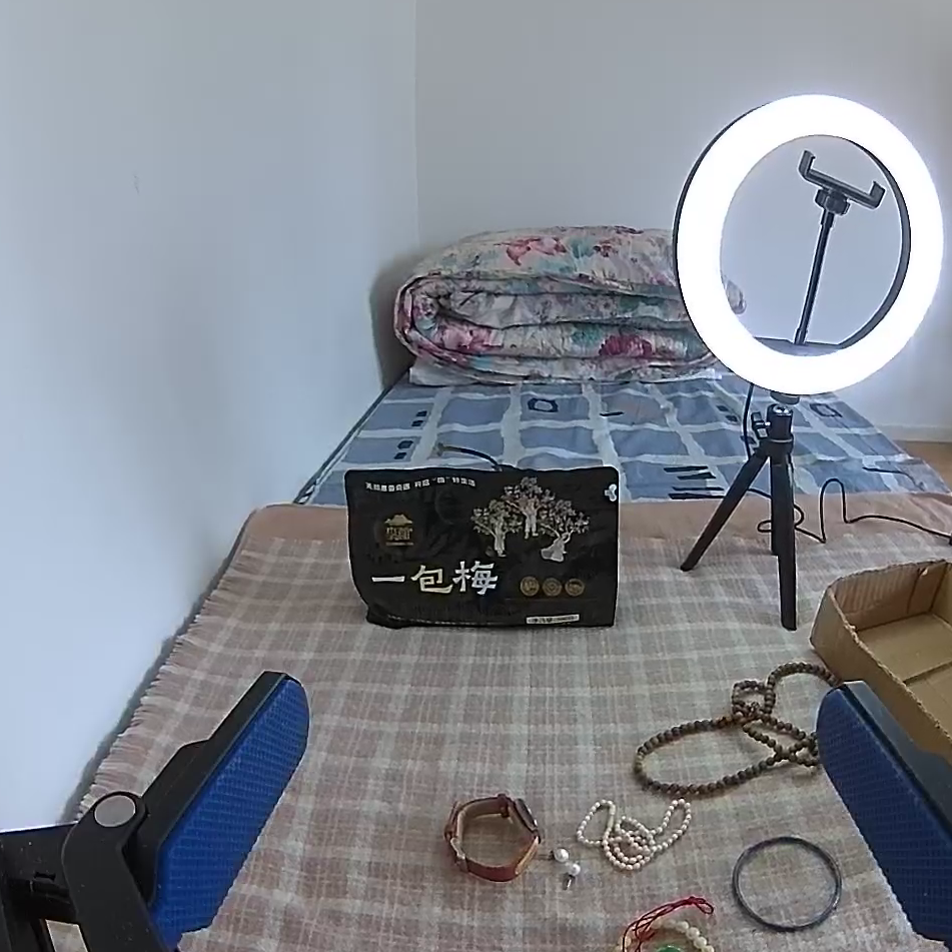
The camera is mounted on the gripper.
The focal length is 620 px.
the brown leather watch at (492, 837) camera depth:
36 centimetres
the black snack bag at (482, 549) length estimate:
24 centimetres
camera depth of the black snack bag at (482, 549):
53 centimetres
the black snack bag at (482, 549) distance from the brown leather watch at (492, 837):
25 centimetres
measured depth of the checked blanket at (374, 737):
43 centimetres
